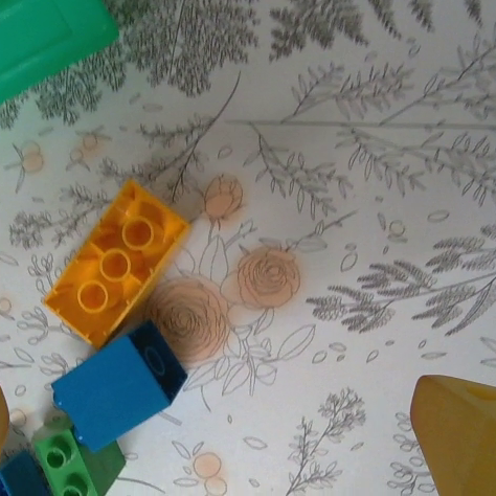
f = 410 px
Prompt: Suppose a haze effect is added that grows stronger toward the top of the picture; which of the blue brick located at (118, 387) or the orange brick located at (116, 263) looks hazier?
Response: the orange brick

Prompt: Was the camera aimed too far right to have the orange brick located at (116, 263) centred?
Response: yes

